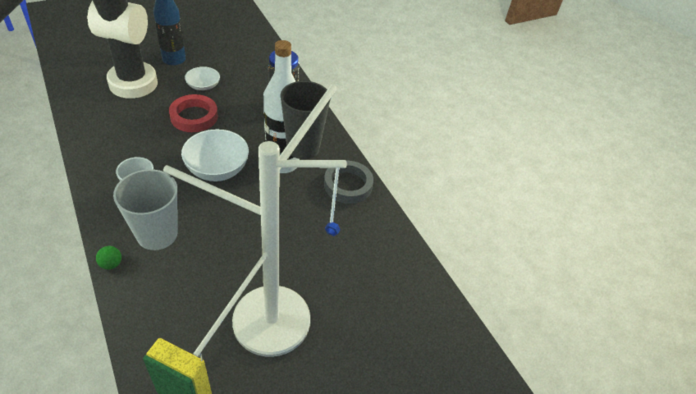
What depth would a depth sensor at the camera report for the bowl at (202, 78)? (in meters) No need to be exact. -> 1.40 m.
Depth to the ball at (108, 258), please. (in meters) No need to be exact. -> 0.98 m.
I want to know how far the sponge at (176, 370) is from the camera. (in meters) No need to be exact. -> 0.70 m.
For the spot at (410, 172) and the spot at (359, 195), whose distance to the camera is larger? -> The spot at (410, 172).
Guess how far the spot at (220, 152) is from the lens. (in meters) No need to be exact. -> 1.22 m.
How far off is the spot at (157, 219) from whoever took this picture? (in meters) No need to be exact. -> 0.76 m.
What is the depth value of the spot at (116, 93)? (in meters) No need to be exact. -> 1.32 m.
